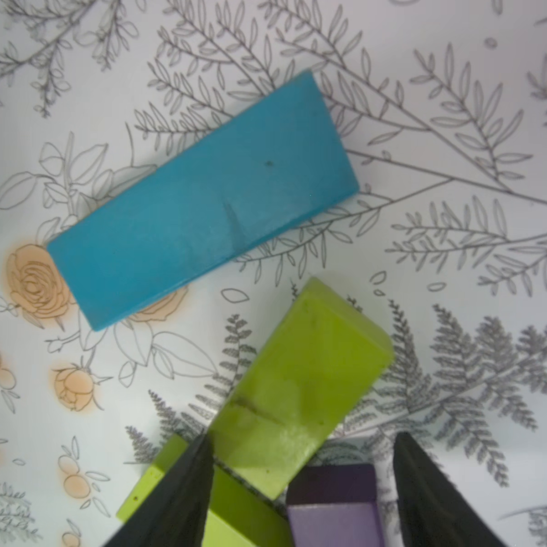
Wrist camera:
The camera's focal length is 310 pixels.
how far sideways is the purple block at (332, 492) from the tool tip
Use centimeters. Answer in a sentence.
Relative to the jaws, the side-to-side position of the purple block at (332, 492) is 1.0 centimeters right.
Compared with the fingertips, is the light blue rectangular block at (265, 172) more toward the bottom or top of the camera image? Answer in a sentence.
The light blue rectangular block at (265, 172) is nearer the top of the camera image than the fingertips.
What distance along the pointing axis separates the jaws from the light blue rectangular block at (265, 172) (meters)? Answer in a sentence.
The approach depth from the fingertips to the light blue rectangular block at (265, 172) is about 0.018 meters.
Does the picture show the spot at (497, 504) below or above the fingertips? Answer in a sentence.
In the picture, the spot at (497, 504) is below the fingertips.
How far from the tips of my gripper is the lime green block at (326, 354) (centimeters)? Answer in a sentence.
From the fingertips, the distance to the lime green block at (326, 354) comes to 3.3 centimeters.
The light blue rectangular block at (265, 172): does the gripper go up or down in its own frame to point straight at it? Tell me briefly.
The gripper should go up.
